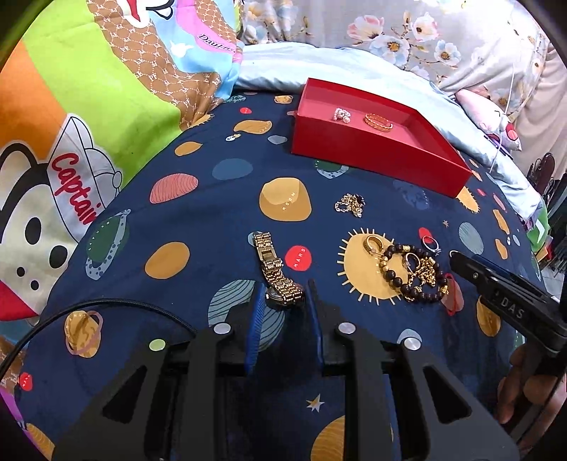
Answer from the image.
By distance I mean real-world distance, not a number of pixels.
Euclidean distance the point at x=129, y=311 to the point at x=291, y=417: 11.9 centimeters.
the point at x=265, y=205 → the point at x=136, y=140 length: 16.4 centimeters.
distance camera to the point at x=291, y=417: 8.9 centimeters.
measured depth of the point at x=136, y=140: 18.4 centimeters.
